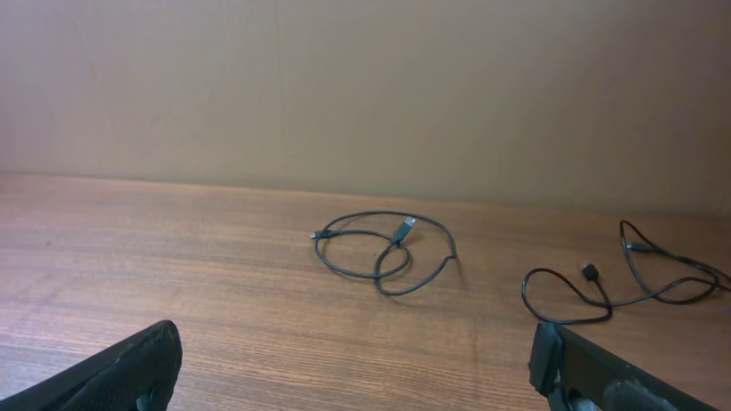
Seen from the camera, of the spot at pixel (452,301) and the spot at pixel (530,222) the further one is the spot at pixel (530,222).
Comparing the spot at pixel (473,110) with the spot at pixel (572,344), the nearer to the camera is the spot at pixel (572,344).
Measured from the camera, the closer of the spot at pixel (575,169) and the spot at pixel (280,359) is the spot at pixel (280,359).
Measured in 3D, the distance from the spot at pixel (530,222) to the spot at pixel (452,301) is 23 cm.
